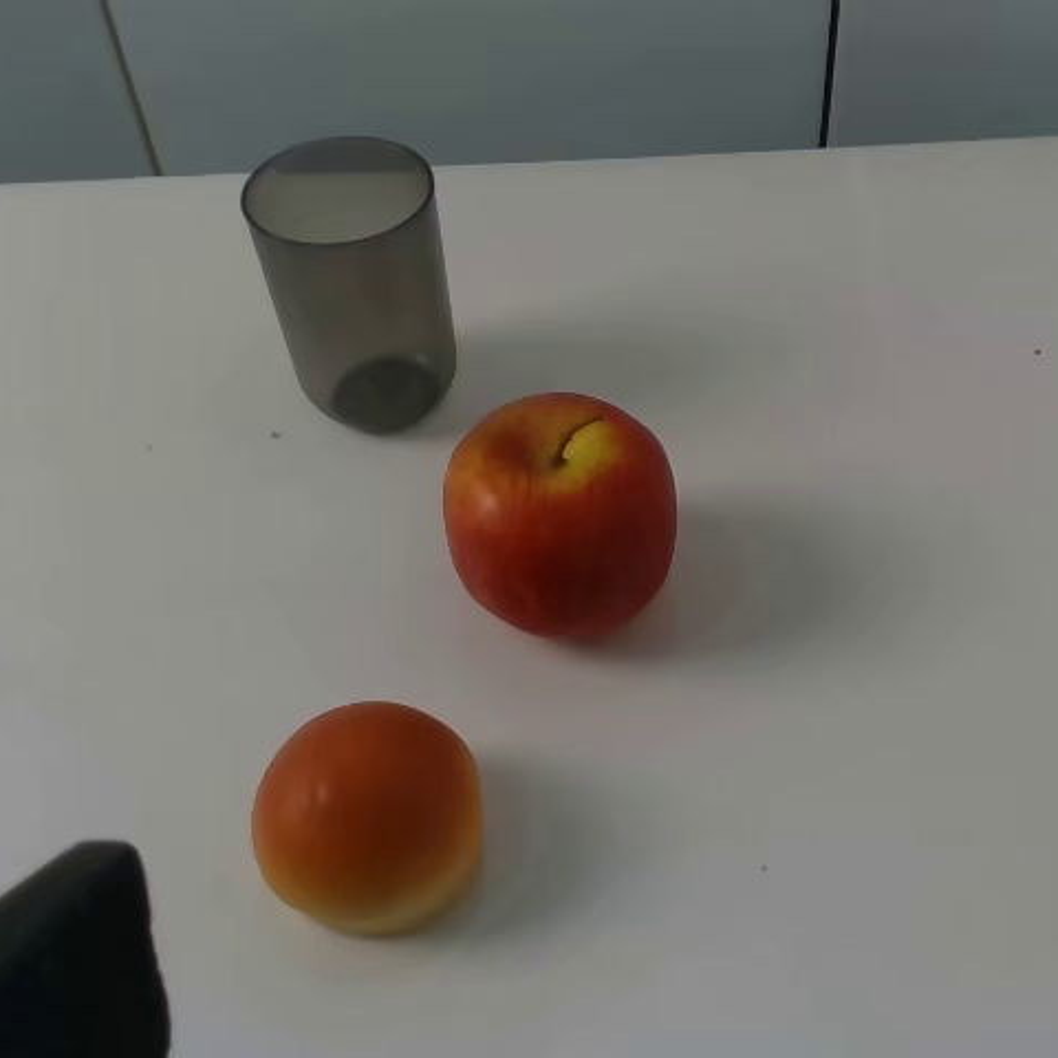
object length the cup: 111 mm
gripper opening for the cup: 63 mm
farther from lens, the round fruit or the cup: the cup
the apple width estimate: 75 mm
the round fruit at (366, 814)–the apple at (558, 514) distance: 107 mm
grip width for the round fruit: 65 mm
